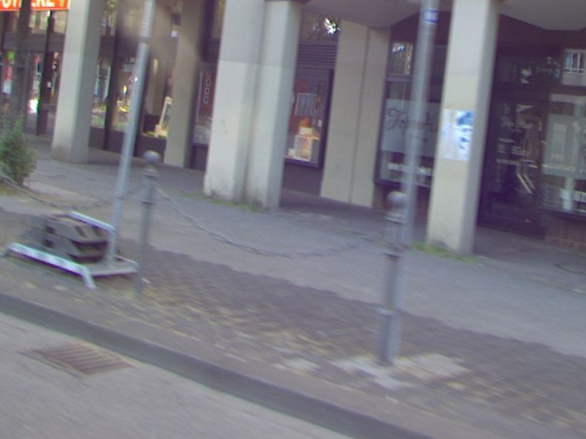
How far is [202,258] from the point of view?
7.93 meters

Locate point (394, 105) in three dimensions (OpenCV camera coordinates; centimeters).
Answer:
(175, -188, 1387)

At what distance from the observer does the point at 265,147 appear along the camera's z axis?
1248 cm

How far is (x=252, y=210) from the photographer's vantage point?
1221cm

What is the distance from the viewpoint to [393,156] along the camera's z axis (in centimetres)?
1434

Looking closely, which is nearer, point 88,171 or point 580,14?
point 580,14

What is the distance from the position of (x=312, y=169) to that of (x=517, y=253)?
5618 millimetres

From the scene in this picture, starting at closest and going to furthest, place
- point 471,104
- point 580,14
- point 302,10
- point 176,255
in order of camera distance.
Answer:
point 176,255 → point 471,104 → point 580,14 → point 302,10

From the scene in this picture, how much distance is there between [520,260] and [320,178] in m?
5.97

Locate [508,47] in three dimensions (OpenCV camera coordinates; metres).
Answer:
(3.54, -2.70, 13.03)

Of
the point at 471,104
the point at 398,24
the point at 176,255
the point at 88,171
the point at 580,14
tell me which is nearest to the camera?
the point at 176,255

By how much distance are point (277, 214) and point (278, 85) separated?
1866 millimetres

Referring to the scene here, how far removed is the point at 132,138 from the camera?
19.7 meters

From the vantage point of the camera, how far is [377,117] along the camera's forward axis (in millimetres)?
14141

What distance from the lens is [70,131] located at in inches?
639

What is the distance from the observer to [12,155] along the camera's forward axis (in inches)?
436

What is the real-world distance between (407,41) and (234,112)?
3.25m

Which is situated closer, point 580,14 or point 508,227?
point 580,14

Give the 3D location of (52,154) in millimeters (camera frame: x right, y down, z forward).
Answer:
(-4967, -1315, 17191)

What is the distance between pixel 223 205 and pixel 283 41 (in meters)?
2.55

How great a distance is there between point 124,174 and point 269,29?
13.9 feet

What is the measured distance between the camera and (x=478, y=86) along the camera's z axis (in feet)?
32.0

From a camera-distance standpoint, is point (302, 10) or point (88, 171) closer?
point (302, 10)
